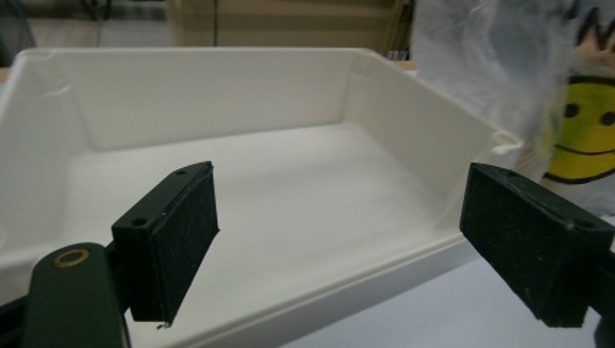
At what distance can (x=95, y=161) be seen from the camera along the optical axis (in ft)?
0.83

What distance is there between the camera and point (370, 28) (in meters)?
1.76

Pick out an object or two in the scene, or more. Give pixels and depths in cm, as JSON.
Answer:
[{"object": "tray", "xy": [216, 94], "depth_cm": 28.2}]

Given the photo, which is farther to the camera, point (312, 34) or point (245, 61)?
point (312, 34)

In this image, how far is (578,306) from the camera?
7.0 centimetres

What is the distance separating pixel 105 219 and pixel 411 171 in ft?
0.81

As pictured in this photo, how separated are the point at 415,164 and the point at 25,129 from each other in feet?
0.92

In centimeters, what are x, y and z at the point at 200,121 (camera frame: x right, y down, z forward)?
(-9.8, -4.9, 28.9)

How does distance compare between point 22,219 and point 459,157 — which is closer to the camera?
point 22,219

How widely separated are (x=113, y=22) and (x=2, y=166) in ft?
9.88

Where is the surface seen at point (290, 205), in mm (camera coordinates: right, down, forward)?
(-13, 24, 246)

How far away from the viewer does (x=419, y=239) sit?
23.3 cm

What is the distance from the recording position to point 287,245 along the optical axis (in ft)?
0.71

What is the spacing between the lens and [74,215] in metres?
0.20

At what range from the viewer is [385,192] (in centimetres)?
27.0

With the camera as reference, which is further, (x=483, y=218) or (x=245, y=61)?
(x=245, y=61)

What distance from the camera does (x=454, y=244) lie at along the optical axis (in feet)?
0.67

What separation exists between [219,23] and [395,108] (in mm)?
1353
